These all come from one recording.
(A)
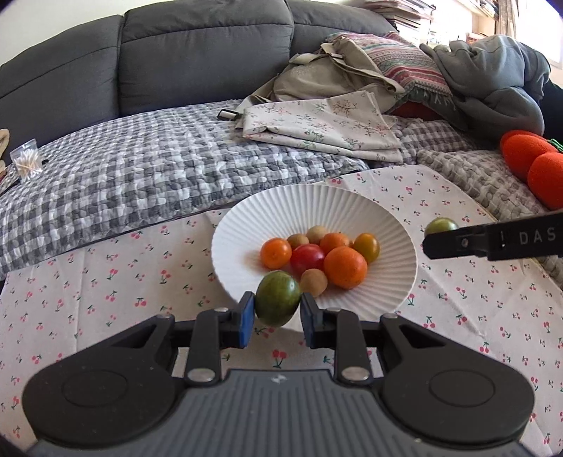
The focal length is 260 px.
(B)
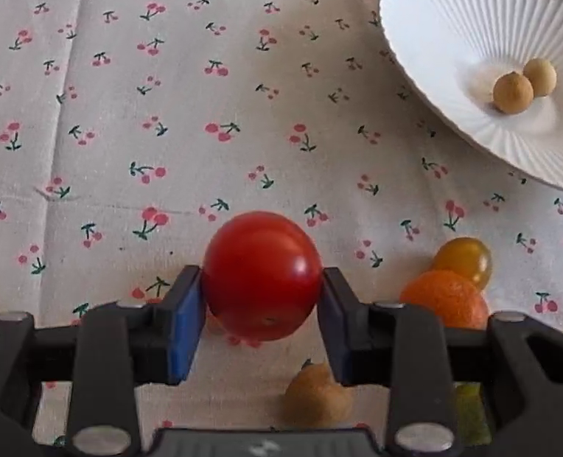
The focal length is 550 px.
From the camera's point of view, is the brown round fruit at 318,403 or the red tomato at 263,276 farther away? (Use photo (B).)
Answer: the brown round fruit
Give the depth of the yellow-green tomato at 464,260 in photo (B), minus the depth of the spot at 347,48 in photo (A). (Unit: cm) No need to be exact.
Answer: -36 centimetres
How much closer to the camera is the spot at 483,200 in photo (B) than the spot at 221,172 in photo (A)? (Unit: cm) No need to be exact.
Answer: 9 centimetres
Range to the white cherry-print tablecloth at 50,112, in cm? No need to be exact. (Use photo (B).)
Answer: about 27 centimetres
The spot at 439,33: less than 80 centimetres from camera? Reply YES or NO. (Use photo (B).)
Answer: YES
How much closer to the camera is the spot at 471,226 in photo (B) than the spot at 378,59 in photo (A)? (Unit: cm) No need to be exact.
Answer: 28 centimetres
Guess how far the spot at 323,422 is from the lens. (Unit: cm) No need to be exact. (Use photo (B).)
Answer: about 20 centimetres
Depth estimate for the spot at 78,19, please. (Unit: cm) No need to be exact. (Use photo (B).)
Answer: about 32 centimetres
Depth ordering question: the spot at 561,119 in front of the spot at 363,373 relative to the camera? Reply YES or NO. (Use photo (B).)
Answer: NO
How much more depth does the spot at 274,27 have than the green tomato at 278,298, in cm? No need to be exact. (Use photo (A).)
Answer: about 53 centimetres
